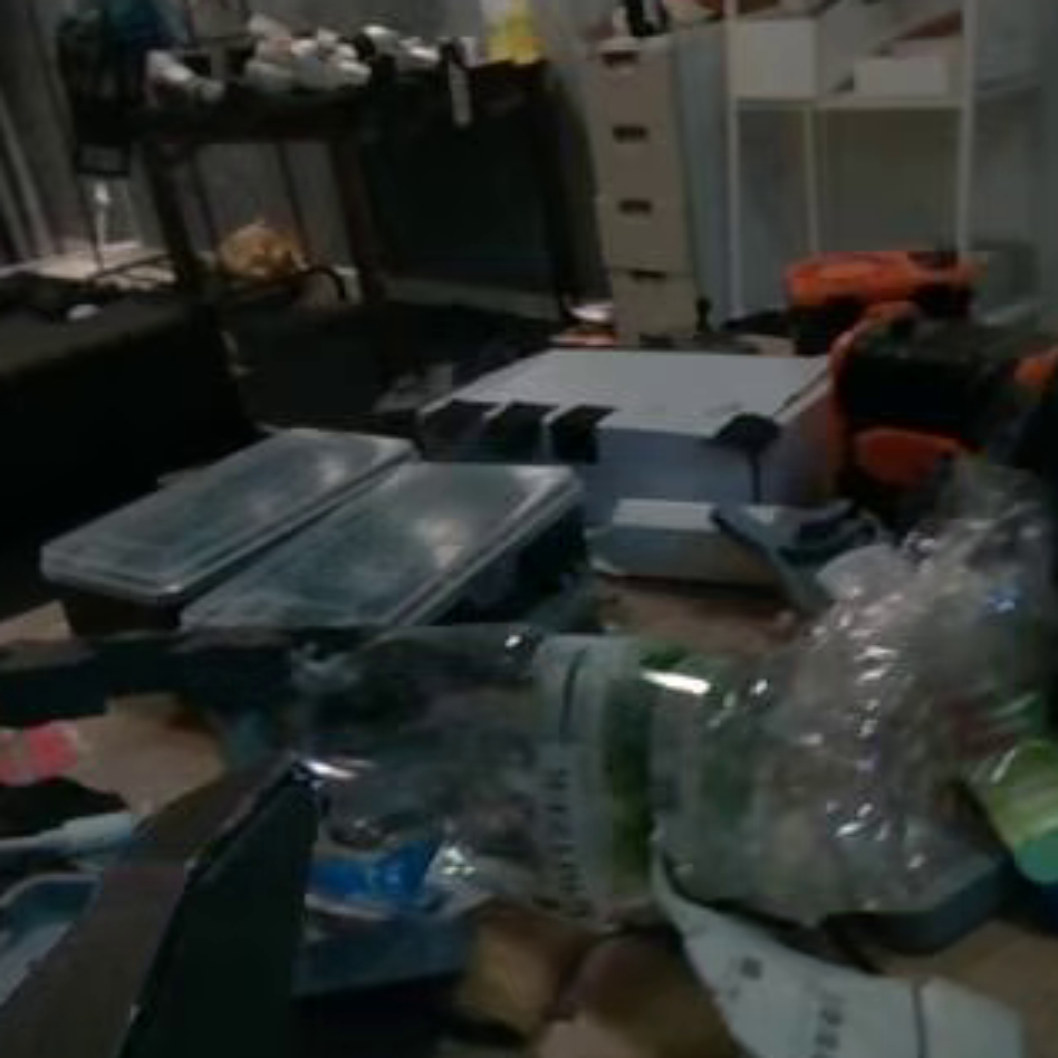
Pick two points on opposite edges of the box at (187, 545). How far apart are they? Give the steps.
Physical size: about 15.9 cm
Edges: (65, 605), (400, 442)
Size in the image = sqrt((400 - 65)^2 + (605 - 442)^2) = 373 px
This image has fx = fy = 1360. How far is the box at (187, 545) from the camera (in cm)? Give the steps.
Depth = focal length * physical size / size in the image = 1360 * 15.9 / 373 = 58.0 cm
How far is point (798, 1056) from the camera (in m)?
0.273
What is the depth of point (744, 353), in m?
0.643
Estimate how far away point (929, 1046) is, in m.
0.280
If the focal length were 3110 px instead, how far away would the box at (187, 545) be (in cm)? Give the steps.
Depth = focal length * physical size / size in the image = 3110 * 15.9 / 373 = 132.6 cm
